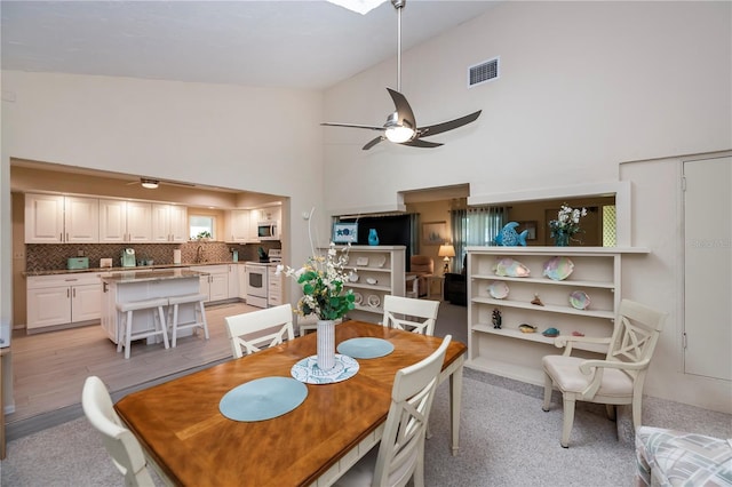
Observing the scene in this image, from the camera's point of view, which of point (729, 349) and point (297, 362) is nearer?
point (297, 362)

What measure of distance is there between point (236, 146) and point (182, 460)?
3798 millimetres

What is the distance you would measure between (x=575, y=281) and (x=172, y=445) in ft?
10.6

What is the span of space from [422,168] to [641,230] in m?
2.32

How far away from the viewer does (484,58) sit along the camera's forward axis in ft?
11.2

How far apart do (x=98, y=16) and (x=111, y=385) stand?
3.11m

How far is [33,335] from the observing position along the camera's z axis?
446cm

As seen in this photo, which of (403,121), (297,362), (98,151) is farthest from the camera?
(98,151)

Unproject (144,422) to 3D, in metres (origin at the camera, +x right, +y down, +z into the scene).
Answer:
(-0.86, 0.69, 1.15)

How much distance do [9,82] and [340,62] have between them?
130 inches

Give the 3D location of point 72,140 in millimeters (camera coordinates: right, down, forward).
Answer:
(-2617, -923, 2650)

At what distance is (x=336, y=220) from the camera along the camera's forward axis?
512 centimetres

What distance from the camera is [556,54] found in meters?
2.97

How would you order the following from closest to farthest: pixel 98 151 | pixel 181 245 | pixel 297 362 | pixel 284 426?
pixel 284 426 → pixel 297 362 → pixel 98 151 → pixel 181 245

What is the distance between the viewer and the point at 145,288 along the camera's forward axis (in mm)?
4020

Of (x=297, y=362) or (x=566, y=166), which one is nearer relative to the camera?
(x=297, y=362)

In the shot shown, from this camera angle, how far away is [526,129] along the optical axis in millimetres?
3143

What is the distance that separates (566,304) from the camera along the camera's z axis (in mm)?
3014

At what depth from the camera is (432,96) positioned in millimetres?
3863

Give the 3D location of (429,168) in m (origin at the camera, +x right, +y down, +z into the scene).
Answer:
(0.83, -0.98, 3.89)

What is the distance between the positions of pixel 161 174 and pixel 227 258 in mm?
4474

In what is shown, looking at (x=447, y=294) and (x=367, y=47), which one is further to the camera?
(x=447, y=294)

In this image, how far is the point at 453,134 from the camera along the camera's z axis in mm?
3645
